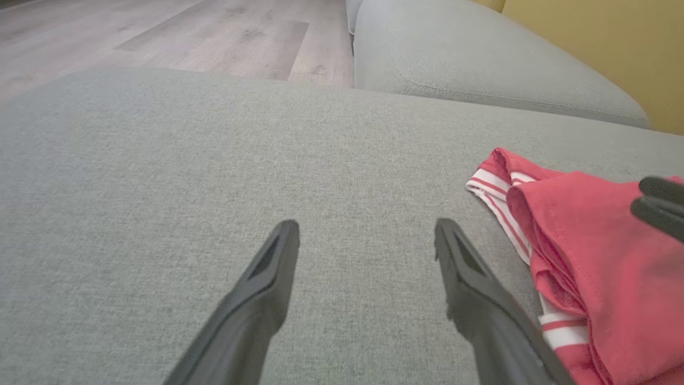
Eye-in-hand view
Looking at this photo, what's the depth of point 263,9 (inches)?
I'd estimate 91.8 in.

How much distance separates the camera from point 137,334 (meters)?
Approximately 0.163 m.

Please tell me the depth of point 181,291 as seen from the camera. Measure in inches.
That's 7.1 in.

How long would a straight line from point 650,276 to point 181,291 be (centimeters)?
About 25.5 cm.

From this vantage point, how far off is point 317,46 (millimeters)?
Roughly 1818 mm.

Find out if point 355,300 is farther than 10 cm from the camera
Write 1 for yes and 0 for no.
1

